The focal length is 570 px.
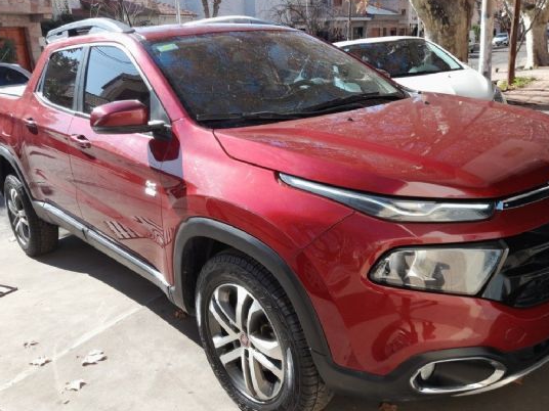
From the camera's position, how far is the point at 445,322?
6.13ft

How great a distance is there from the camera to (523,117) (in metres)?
2.77

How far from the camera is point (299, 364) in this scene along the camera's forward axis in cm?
219

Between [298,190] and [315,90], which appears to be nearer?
[298,190]

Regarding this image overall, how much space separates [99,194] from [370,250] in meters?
1.97

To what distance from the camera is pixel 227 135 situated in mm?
2468

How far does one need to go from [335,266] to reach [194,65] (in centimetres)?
155

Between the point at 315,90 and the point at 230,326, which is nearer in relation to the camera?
the point at 230,326

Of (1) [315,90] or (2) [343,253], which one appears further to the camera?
(1) [315,90]

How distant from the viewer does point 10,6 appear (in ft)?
86.6

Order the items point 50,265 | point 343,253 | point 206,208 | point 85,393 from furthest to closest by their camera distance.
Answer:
1. point 50,265
2. point 85,393
3. point 206,208
4. point 343,253

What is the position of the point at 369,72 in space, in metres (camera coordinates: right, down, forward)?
(0.61, -0.85, 3.62)

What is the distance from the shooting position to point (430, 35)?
424 inches

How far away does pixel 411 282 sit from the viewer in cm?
190

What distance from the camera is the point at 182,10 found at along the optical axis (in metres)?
41.0

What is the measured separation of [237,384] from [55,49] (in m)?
2.91

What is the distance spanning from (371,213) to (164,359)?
5.83 ft

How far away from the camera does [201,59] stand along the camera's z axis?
3.07 m

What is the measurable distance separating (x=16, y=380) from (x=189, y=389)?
0.98 metres

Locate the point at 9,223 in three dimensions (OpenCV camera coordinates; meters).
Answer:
(-2.58, 0.18, 5.62)

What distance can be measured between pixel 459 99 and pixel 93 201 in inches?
88.1

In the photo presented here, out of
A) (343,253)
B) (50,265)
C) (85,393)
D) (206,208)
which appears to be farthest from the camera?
(50,265)

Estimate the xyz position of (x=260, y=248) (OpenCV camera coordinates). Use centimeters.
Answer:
(-5, 17, 217)
